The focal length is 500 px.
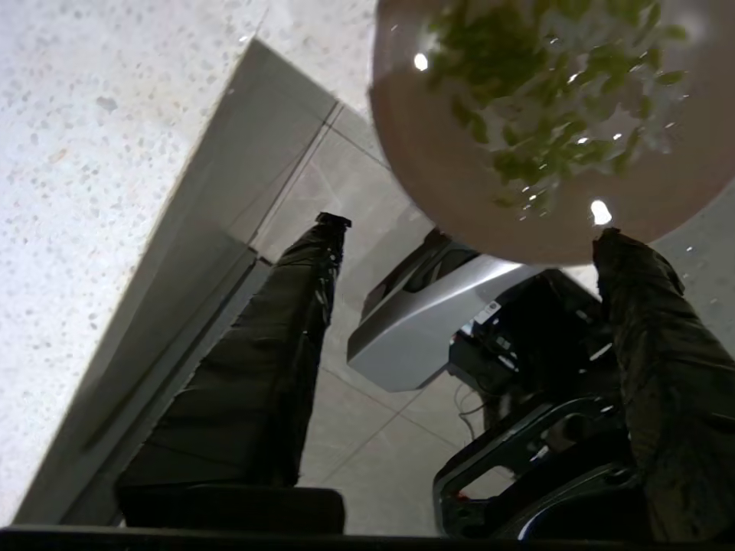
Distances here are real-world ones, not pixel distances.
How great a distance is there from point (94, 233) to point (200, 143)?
7.9 centimetres

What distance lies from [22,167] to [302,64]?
144 millimetres

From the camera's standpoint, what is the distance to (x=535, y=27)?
0.174 meters

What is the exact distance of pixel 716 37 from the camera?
165 mm

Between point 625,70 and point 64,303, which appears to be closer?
point 625,70

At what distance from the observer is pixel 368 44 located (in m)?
0.193

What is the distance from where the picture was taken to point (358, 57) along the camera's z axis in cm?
19.6

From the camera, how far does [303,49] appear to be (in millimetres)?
198

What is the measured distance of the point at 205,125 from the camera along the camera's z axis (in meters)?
0.222

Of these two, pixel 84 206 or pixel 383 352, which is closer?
pixel 84 206

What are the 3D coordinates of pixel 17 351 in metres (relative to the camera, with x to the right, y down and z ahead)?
(-0.204, 0.045, 0.315)

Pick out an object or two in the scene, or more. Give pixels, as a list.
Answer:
- pink bowl [454, 190]

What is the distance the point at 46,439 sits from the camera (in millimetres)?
357

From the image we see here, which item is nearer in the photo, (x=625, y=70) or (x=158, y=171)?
(x=625, y=70)

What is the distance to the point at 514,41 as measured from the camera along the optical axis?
0.179m

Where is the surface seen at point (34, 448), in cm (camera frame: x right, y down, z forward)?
(-22.7, 11.9, 36.5)

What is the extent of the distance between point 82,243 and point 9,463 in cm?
21.8
